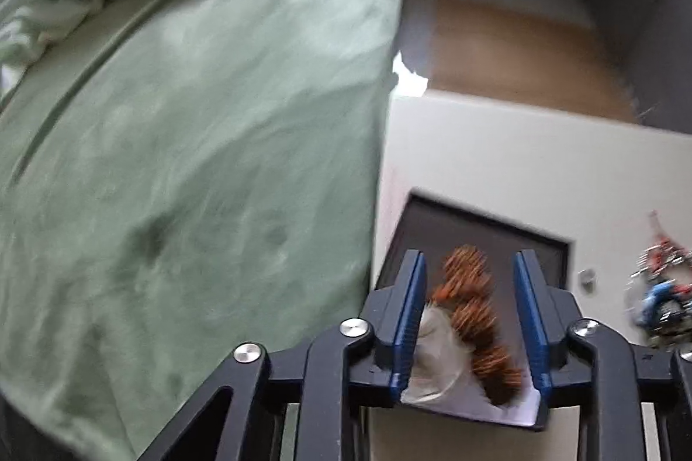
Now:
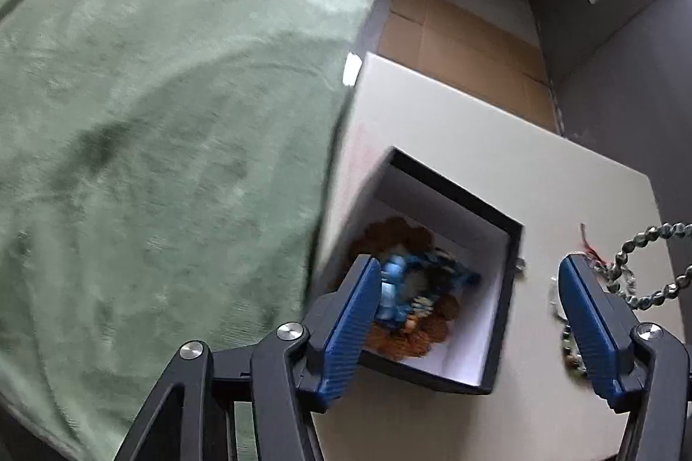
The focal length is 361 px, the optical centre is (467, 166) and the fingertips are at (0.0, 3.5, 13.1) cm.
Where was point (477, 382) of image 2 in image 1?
[532, 421]
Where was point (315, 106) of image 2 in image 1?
[346, 156]
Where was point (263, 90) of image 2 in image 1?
[292, 153]
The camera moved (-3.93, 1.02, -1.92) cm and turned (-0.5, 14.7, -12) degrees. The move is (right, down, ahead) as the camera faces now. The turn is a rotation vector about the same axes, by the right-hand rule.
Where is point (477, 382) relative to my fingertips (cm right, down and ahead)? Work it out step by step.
Same point in image 1: (532, 421)
Lens distortion: noticeable, but triangulation still works here
With the camera's turn undone = (532, 421) rotated by (0.5, -14.7, 12) degrees = (385, 416)
Shift in x = 385 - 477 = -92 px
Pixels from centre = 385 - 467 = -82 px
Depth = (focal length × move right - pixels from centre × move ahead) / shift = (361 × (-3.93) - (-82) × (-1.92)) / (-92) = (-1418.73 - 157.44) / (-92) = -1576.17 / (-92) = 17.1 cm
Right of the camera ≈ 0.6 cm
Down from the camera ≈ 11.7 cm
Offset = (right, down, depth) - fingertips = (0.6, 11.7, 17.1) - (0.0, 3.5, 13.1) = (0.6, 8.2, 4.0) cm
Between the fingers? no
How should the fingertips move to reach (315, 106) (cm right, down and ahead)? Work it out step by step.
Same point in image 1: (346, 156)
Lens distortion: too large to triangulate
Estimated depth ≈ 25.9 cm
Right of the camera ≈ -11.8 cm
Down from the camera ≈ -4.7 cm
Offset = (right, down, depth) - fingertips = (-11.8, -4.7, 25.9) - (0.0, 3.5, 13.1) = (-11.8, -8.2, 12.8) cm
Between the fingers? no
